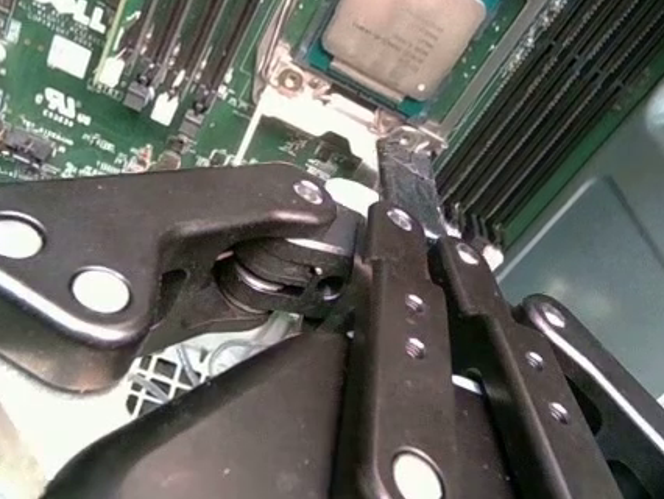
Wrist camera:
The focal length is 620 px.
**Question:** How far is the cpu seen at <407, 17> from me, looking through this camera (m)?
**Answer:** 0.193 metres

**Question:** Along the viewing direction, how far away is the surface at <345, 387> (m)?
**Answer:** 0.080 metres

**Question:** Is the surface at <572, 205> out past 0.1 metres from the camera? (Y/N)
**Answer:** Y

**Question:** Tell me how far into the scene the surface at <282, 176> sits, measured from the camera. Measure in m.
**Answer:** 0.115 metres

